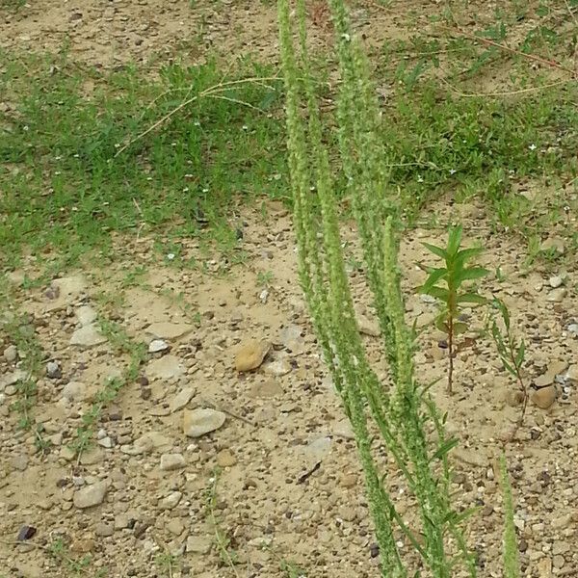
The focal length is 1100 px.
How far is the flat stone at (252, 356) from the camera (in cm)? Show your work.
Endpoints: (234, 355), (267, 355)
True size ~ 10.3 cm
Apparent size = 267 - 234 = 33 px
Depth = focal length * true size / apparent size = 1100 * 10.3 / 33 = 343.3 cm
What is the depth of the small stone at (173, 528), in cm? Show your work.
Endpoints: (169, 520), (182, 533)
True size ~ 4.8 cm
Apparent size = sqrt((182 - 169)**2 + (533 - 520)**2) = 18 px
Depth = focal length * true size / apparent size = 1100 * 4.8 / 18 = 293.3 cm
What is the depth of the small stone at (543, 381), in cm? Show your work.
Endpoints: (533, 383), (554, 378)
True size ~ 6.2 cm
Apparent size = sqrt((554 - 533)**2 + (383 - 378)**2) = 22 px
Depth = focal length * true size / apparent size = 1100 * 6.2 / 22 = 310.0 cm
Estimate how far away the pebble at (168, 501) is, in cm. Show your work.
Endpoints: (159, 507), (181, 493)
True size ~ 7.4 cm
Apparent size = sqrt((181 - 159)**2 + (507 - 493)**2) = 26 px
Depth = focal length * true size / apparent size = 1100 * 7.4 / 26 = 313.1 cm
